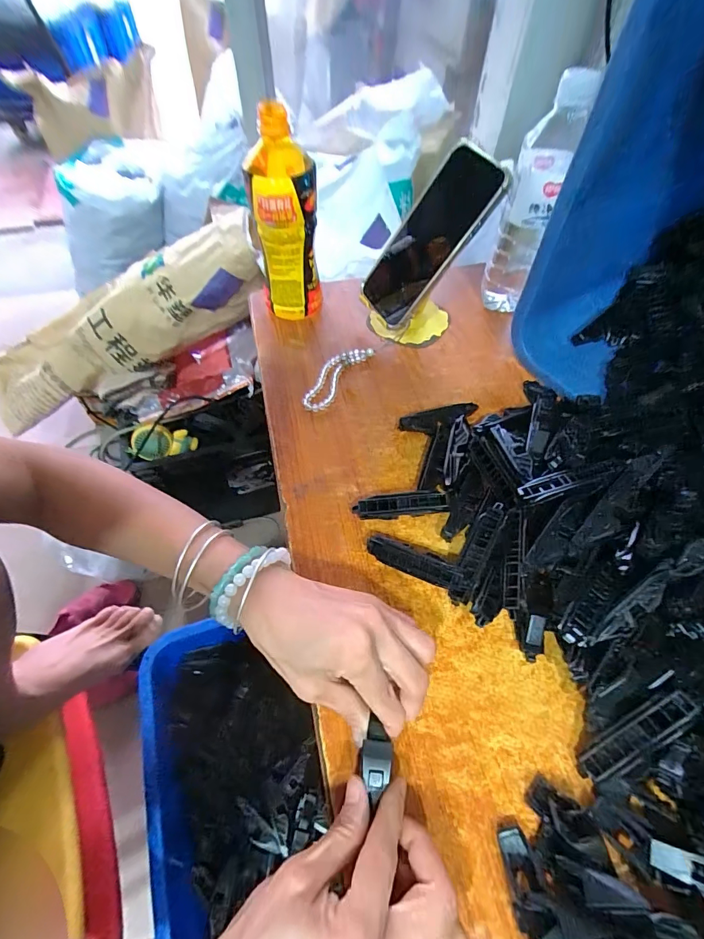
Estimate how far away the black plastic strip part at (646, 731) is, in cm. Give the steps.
Opposite edges: (583, 776), (693, 700)
Real size: about 8.0 cm
Size in pixels = sqrt((693 - 583)^2 + (776 - 700)^2) = 134 px
Focal length: about 400 px
Distance = focal length * real size / size in pixels = 400 * 8.0 / 134 = 23.9 cm
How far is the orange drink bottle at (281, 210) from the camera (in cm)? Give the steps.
Opposite edges: (267, 100), (303, 319)
Real size: about 23.5 cm
Size in pixels = sqrt((303 - 267)^2 + (319 - 100)^2) = 222 px
Distance = focal length * real size / size in pixels = 400 * 23.5 / 222 = 42.3 cm
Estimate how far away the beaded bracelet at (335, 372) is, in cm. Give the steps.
Opposite edges: (362, 348), (307, 411)
Real size: about 8.9 cm
Size in pixels = sqrt((362 - 307)^2 + (411 - 348)^2) = 84 px
Distance = focal length * real size / size in pixels = 400 * 8.9 / 84 = 42.4 cm
